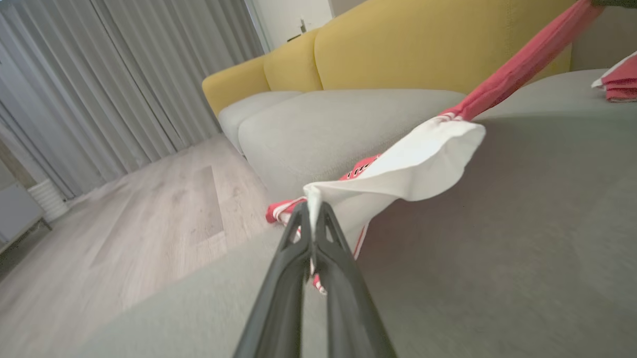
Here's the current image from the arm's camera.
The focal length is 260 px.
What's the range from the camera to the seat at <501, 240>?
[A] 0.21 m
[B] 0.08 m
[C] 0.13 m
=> A
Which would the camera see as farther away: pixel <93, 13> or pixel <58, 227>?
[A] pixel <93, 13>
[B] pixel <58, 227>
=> A
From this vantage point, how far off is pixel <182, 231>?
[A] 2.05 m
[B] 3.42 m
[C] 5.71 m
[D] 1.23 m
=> D
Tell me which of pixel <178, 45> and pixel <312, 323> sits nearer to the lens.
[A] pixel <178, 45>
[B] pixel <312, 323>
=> B
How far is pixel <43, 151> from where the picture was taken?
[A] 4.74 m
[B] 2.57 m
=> B
